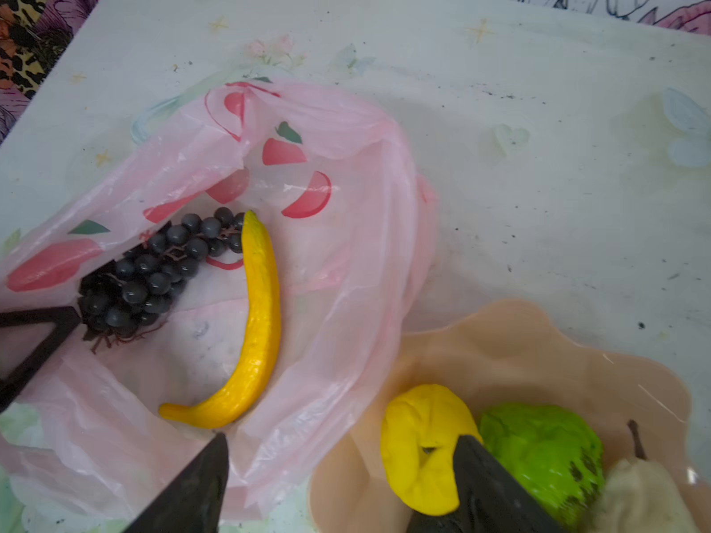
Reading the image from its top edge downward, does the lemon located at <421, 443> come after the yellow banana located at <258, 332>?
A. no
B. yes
B.

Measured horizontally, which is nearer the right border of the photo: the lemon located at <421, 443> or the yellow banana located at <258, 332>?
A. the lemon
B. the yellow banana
A.

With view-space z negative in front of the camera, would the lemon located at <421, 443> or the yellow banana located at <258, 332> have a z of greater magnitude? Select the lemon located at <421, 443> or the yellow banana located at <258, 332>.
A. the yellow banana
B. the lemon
A.

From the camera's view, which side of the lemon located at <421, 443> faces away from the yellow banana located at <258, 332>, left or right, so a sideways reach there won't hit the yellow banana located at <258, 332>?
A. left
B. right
B.

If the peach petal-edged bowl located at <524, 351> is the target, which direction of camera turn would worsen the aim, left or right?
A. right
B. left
B.

